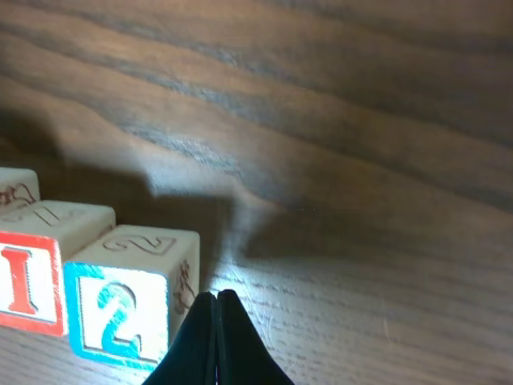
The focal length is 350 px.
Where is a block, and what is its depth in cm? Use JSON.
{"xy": [30, 239], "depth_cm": 9.1}
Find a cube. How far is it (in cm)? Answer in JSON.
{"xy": [133, 273], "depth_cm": 8.6}
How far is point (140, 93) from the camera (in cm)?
10.7
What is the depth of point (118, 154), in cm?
11.4
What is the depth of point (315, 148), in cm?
9.8
